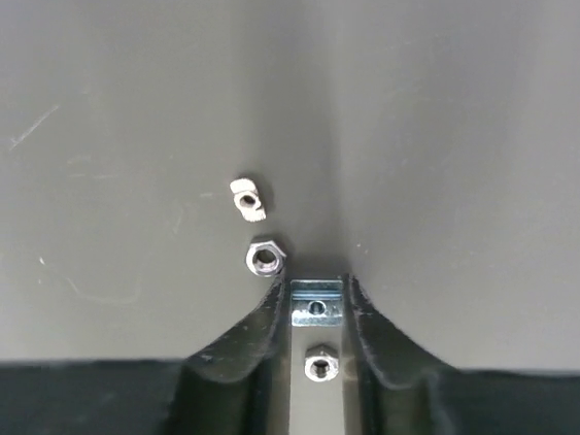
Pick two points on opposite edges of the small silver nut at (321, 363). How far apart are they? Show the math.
Actual size ≈ 1.5 cm
Edges: (321, 344), (321, 381)
Size in pixels = 381 − 344 = 37 px
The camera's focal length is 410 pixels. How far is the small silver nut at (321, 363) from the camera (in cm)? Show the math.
Distance = focal length × actual size / size in pixels = 410 × 1.5 / 37 = 16.6 cm
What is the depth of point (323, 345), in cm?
16.3
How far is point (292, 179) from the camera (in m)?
0.137
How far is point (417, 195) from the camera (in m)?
0.140
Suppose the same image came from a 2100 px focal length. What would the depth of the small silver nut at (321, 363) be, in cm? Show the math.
Distance = focal length × actual size / size in pixels = 2100 × 1.5 / 37 = 85.1 cm
